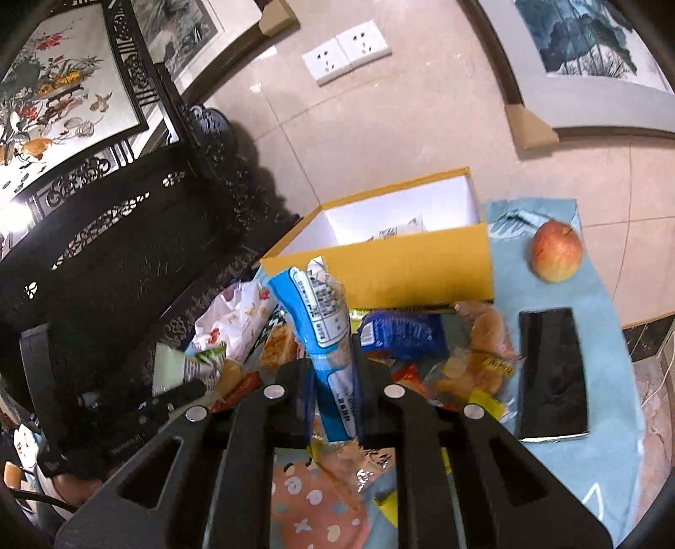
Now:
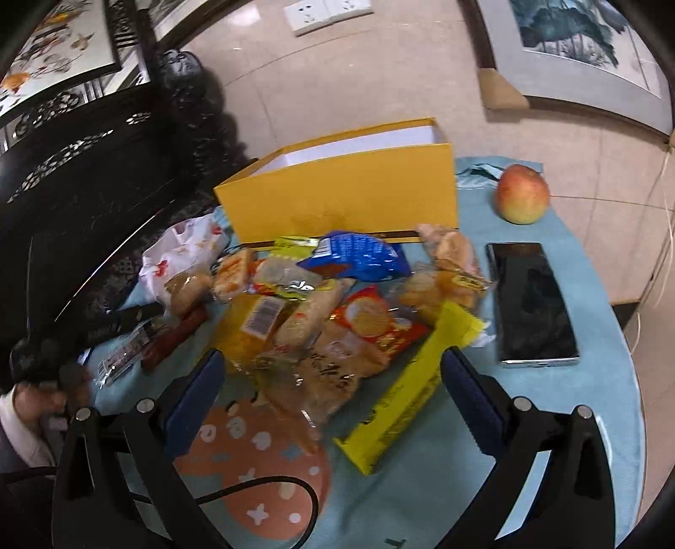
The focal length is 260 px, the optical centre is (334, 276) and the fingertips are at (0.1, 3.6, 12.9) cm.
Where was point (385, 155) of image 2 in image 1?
[425, 238]
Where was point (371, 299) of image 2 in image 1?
[410, 382]
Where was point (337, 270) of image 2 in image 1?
[381, 354]
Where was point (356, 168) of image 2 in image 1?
[396, 251]
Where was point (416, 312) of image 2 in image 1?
[449, 397]
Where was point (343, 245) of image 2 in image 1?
[385, 333]
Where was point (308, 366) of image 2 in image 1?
[355, 446]
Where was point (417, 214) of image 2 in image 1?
[454, 287]
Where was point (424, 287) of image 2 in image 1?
[457, 374]
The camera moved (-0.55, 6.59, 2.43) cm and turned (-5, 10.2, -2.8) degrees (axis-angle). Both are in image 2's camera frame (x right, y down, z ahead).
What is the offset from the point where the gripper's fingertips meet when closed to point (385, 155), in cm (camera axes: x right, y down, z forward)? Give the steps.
Match in image 1: (425, 238)
Lens distortion: too large to triangulate
Depth by eye ≈ 24.2 cm
Right of the camera ≈ 5.2 cm
Down from the camera ≈ -12.4 cm
Offset = (right, down, depth) - fingertips = (5.2, -12.4, 24.2) - (0.1, 3.6, 12.9) = (5.1, -16.0, 11.3) cm
Between the fingers? no
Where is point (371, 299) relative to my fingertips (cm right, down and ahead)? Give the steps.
Match in image 1: (410, 382)
Lens distortion: too large to triangulate
Depth by eye ≈ 22.7 cm
Right of the camera = (x - centre x) × depth / focal length = (371 - 334) × 22.7 / 260 = 3.2 cm
Down from the camera = (y - centre y) × depth / focal length = (299 - 276) × 22.7 / 260 = 2.0 cm
Offset = (right, down, depth) - fingertips = (3.2, 2.0, 22.7) - (0.1, 3.6, 12.9) = (3.1, -1.6, 9.8) cm
Between the fingers? no
